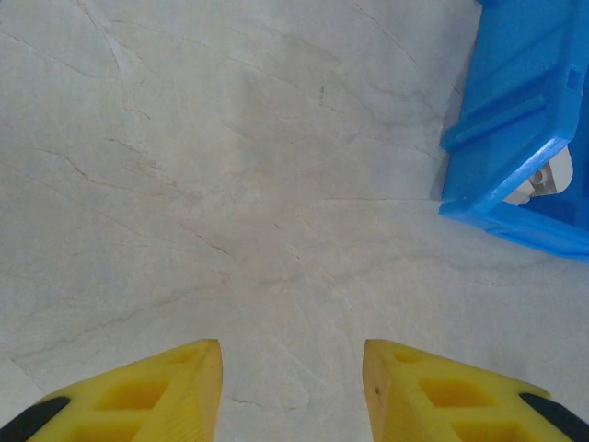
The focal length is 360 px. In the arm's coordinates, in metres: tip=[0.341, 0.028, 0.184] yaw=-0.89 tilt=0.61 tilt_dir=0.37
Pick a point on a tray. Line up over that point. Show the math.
Tray: at (515, 121)
Going straight down, the gripper lands at: (240, 301)
Offset right in the image ≈ 0.155 m
Offset up in the image ≈ 0.110 m
Image right, in the arm's axes = (cos(yaw), sin(yaw)) = (cos(-0.89), sin(-0.89)) = (0.629, -0.777)
Image up, in the arm's axes = (-sin(yaw), cos(yaw)) = (0.777, 0.629)
Move = offset right · image right + offset up · image up = 0.155 · (0.629, -0.777) + 0.110 · (0.777, 0.629) = (0.183, -0.051) m
Goal = tip + move = (0.341, 0.028) + (0.183, -0.051) = (0.524, -0.023) m
Length of the move = √(0.183² + (-0.051)²) = 0.190 m
Lined up already (within 0.02 m)? 0.190 ≥ 0.02, so no
